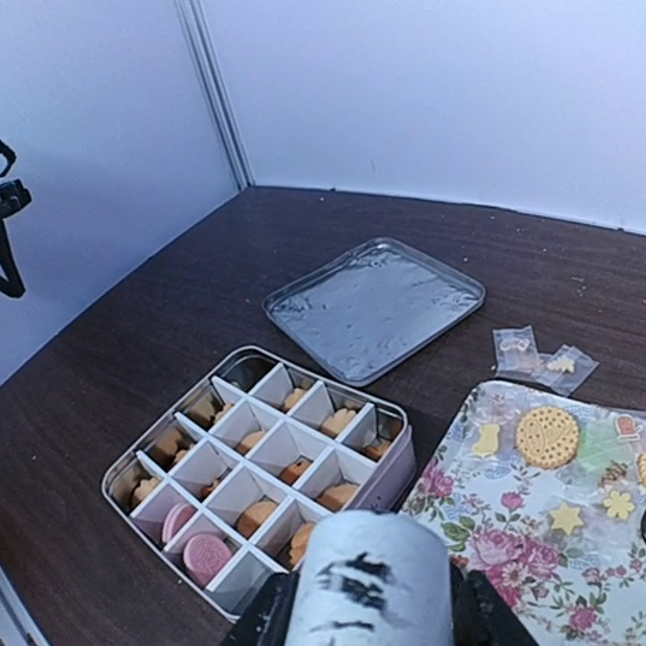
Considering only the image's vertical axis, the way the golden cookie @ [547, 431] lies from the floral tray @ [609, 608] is up.
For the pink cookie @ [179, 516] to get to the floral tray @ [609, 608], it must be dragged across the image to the right.
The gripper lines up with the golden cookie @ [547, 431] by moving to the right.
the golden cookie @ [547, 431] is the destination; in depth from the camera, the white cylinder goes farther
